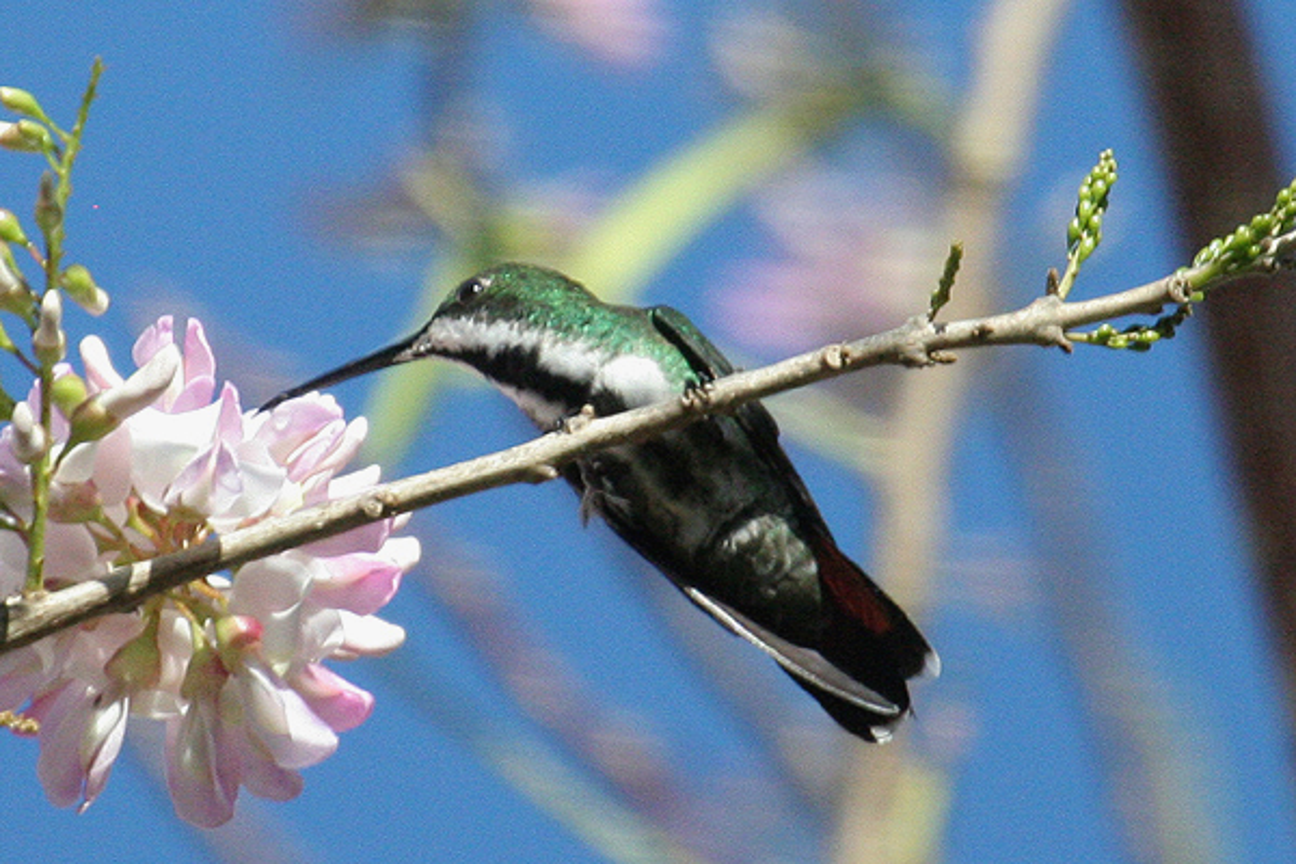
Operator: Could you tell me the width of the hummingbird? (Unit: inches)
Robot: about 1.1 in
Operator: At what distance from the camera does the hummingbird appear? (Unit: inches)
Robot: about 16.6 in
